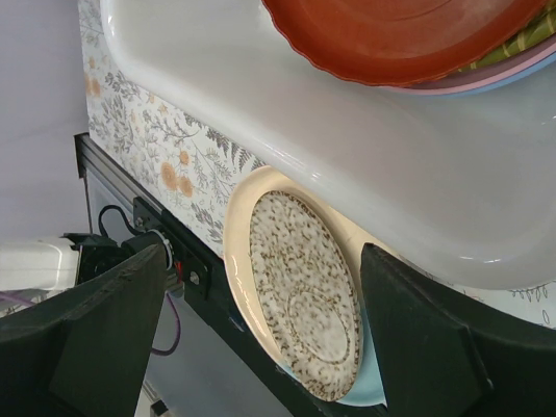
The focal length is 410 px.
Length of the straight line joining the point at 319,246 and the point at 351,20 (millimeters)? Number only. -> 156
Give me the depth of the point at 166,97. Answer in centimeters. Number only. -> 25.4
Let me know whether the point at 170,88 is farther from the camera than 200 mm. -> Yes
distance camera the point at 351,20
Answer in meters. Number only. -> 0.239
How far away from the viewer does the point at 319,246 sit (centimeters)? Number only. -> 30.7
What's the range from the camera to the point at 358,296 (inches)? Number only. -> 11.8
